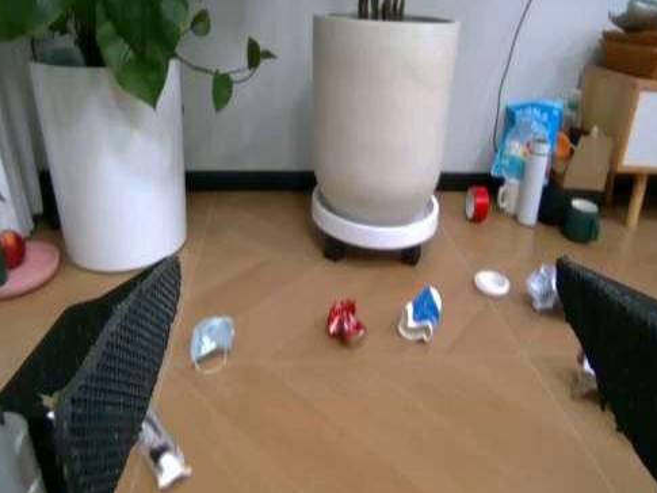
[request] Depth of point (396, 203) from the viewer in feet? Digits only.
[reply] 3.9
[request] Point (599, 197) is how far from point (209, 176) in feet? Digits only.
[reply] 4.7
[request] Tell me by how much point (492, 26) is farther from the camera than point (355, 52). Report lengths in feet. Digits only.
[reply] 1.7
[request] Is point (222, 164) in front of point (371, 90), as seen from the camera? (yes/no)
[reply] No.
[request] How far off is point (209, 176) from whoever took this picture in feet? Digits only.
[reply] 5.5
